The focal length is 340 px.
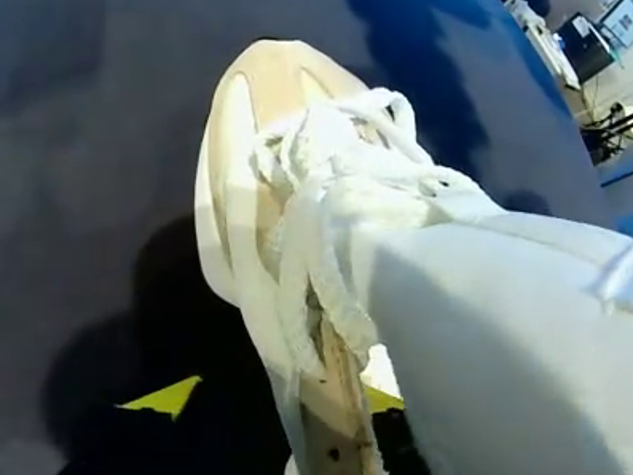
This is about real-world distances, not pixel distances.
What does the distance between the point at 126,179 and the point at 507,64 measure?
0.378m

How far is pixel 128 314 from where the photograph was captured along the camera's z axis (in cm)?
14.4

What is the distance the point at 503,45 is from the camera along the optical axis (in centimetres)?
30.4

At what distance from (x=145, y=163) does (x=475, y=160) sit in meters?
0.225

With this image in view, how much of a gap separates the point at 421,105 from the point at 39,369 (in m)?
0.297

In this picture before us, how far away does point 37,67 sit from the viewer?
15.4 cm

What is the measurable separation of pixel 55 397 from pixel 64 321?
0.043 meters

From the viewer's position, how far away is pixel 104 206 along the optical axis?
0.151m

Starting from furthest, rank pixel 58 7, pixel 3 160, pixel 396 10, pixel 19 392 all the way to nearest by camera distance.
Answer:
pixel 396 10 > pixel 58 7 > pixel 3 160 > pixel 19 392

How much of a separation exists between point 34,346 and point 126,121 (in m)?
0.137

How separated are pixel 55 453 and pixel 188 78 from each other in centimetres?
23.5

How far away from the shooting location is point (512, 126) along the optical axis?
261 mm

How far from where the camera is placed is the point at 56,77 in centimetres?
15.7

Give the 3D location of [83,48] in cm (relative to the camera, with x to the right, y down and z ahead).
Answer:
(-15.7, -13.7, 16.7)

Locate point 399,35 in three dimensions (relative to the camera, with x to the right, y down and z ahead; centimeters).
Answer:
(7.6, -17.2, 24.6)

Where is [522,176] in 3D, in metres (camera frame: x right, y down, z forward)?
(0.178, -0.053, 0.248)

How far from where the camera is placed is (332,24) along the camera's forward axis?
227mm

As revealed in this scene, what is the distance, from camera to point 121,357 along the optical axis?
137 mm

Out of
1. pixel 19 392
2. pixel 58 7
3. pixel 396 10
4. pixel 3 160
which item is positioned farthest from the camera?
pixel 396 10

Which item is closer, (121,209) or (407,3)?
(121,209)

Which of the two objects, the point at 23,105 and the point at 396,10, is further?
the point at 396,10

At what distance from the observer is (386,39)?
24.0cm
